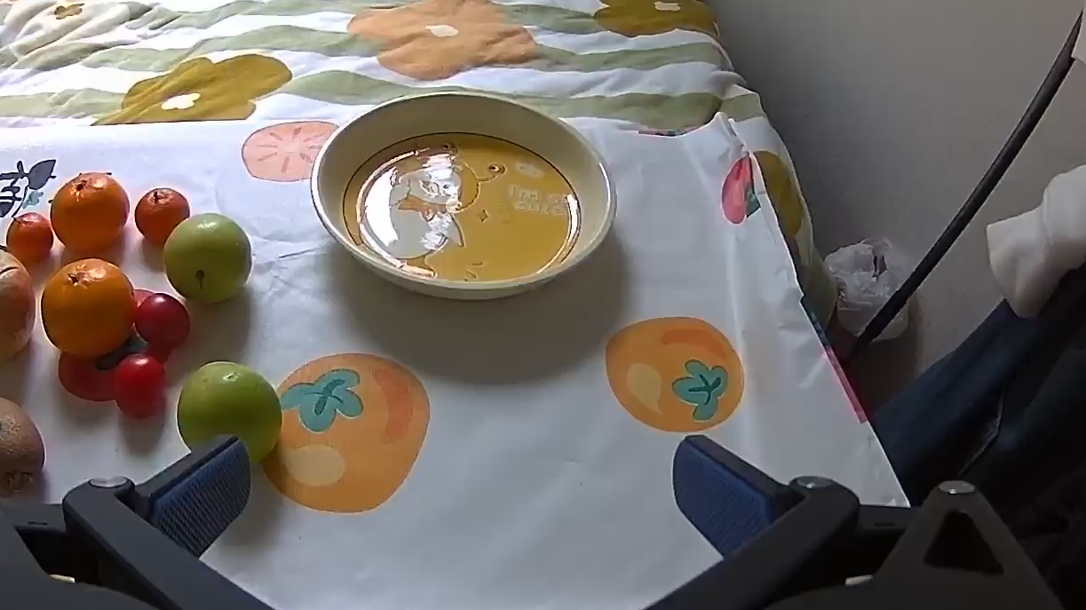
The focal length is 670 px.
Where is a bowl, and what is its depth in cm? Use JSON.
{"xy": [455, 194], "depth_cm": 46.3}
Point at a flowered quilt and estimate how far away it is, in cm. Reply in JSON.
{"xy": [306, 25], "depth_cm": 99.1}
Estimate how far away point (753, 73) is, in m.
1.194
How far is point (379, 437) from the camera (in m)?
0.343
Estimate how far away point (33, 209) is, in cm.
44.1
